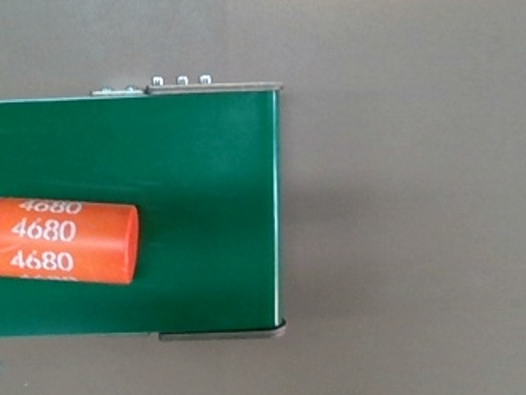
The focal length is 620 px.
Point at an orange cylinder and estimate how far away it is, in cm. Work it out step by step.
Position in the image: (55, 240)
Edges: (58, 278), (63, 200)
Span in the image = √((63 - 58)² + (278 - 200)²) = 78 px
True span ≈ 4.5 cm
Distance = focal length × true span / span in the image = 620 × 4.5 / 78 = 35.8 cm
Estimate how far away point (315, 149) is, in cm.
43.9
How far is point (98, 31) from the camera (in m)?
0.426
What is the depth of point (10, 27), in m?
0.426
